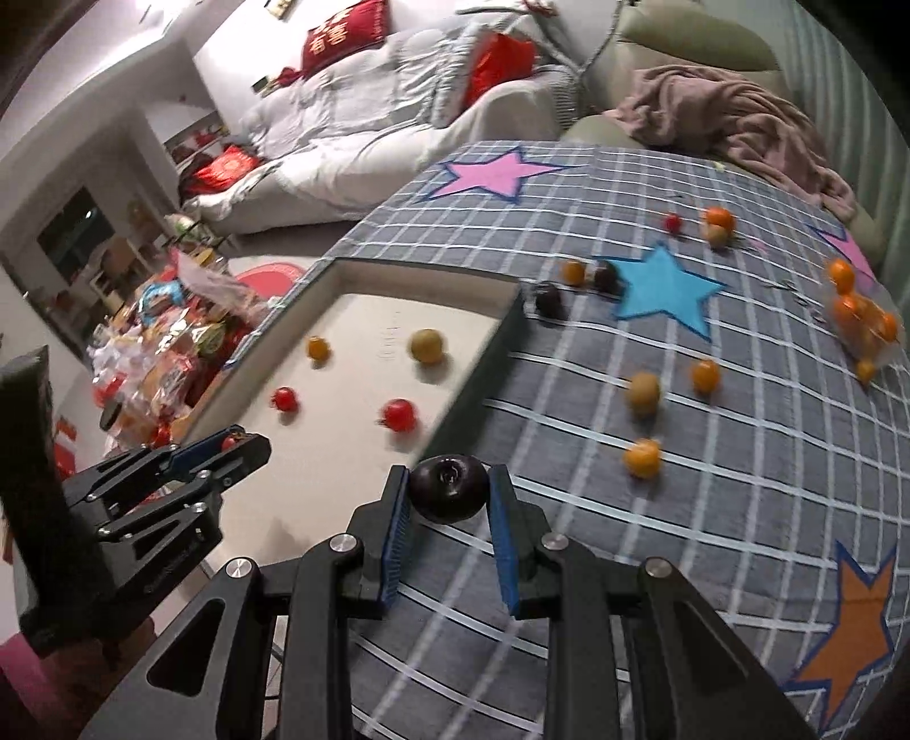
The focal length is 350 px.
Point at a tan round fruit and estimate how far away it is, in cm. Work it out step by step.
Location: (427, 345)
Edge pixels: (426, 328), (426, 364)
Span in the image = 364 - 328 = 36 px
True span ≈ 2.5 cm
Distance from the camera = focal length × true span / span in the image = 350 × 2.5 / 36 = 24.3 cm
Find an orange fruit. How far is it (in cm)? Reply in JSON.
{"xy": [706, 373], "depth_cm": 18.1}
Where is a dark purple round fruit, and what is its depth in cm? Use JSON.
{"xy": [450, 486], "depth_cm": 10.9}
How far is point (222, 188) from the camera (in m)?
1.783
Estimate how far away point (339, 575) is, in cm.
6.7
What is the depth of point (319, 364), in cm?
29.2
